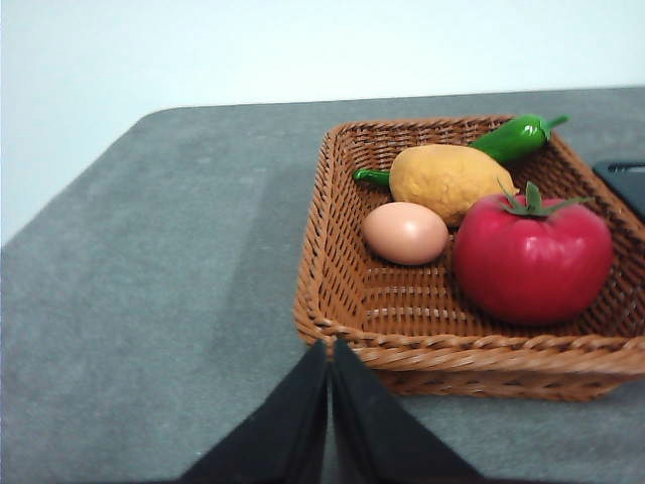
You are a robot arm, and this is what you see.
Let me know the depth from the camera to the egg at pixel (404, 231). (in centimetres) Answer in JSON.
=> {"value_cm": 30.7}
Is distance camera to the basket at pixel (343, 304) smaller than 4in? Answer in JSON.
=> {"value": false}
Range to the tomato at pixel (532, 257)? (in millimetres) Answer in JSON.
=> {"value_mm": 235}
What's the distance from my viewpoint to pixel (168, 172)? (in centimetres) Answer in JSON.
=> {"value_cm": 51.2}
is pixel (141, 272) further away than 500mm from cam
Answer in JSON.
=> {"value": false}
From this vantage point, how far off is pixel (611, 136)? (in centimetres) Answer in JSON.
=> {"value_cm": 54.1}
